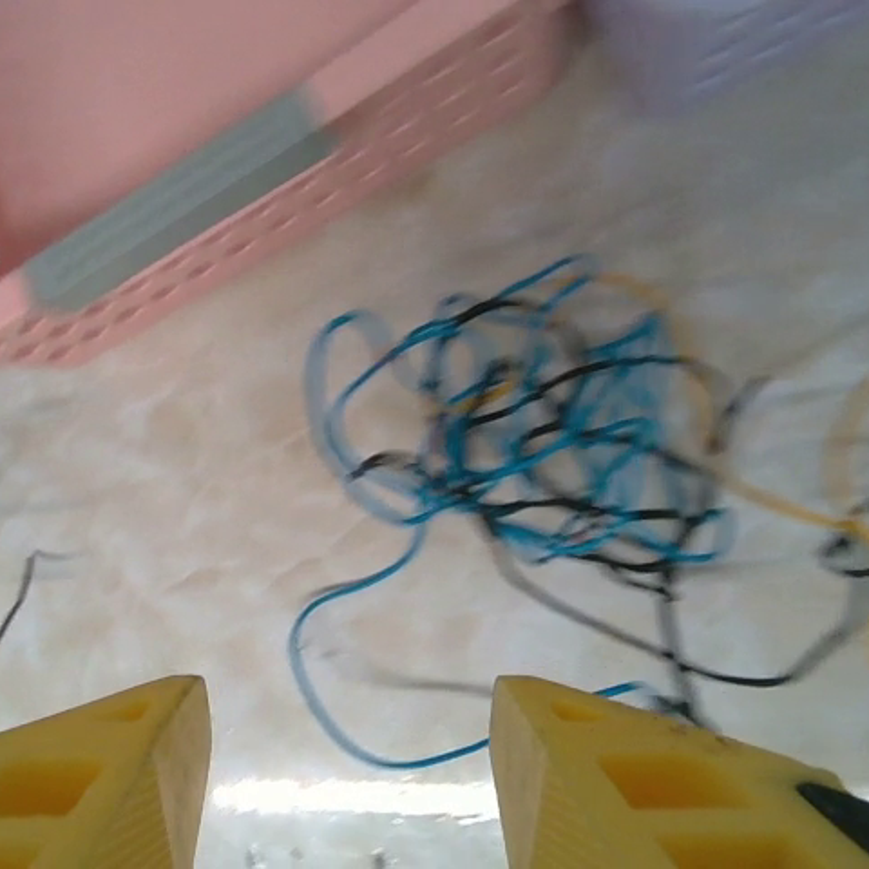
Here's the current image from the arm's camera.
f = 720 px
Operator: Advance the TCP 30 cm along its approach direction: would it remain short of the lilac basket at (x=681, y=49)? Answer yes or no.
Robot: No.
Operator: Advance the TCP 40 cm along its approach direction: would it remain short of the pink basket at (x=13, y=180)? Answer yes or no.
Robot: No.
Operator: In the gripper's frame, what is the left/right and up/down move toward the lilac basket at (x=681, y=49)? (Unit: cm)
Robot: right 8.1 and up 8.4
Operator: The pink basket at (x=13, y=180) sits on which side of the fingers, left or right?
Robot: left
